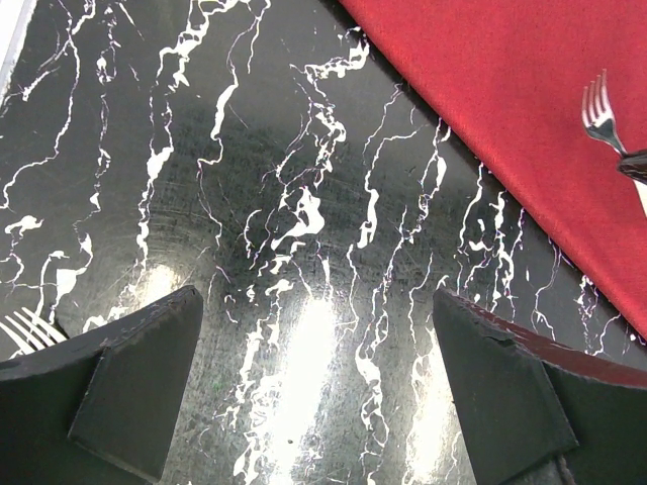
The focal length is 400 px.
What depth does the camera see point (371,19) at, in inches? approx. 13.3 in
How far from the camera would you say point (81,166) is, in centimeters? approx. 29.0 cm
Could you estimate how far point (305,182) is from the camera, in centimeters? approx. 33.0 cm
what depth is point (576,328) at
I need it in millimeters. approx. 388 mm
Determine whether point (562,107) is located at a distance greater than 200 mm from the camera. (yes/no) yes
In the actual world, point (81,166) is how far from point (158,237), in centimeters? approx. 7.6 cm
